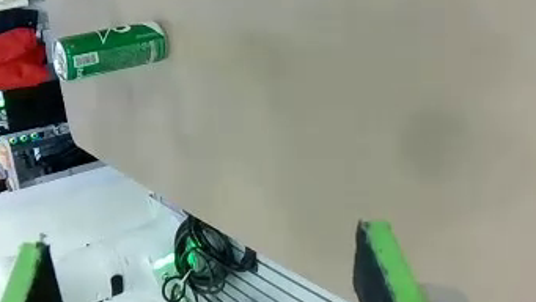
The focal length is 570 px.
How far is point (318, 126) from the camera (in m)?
0.477
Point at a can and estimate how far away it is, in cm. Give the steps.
Pixel: (110, 49)
Opposite edges: (53, 62), (167, 39)
Size in the image = sqrt((167 - 53)^2 + (62 - 39)^2) = 116 px
Actual size: about 14.1 cm
Distance from the camera = focal length * actual size / size in the image = 570 * 14.1 / 116 = 69.3 cm
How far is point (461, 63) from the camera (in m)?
0.338
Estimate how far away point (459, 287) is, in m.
0.368
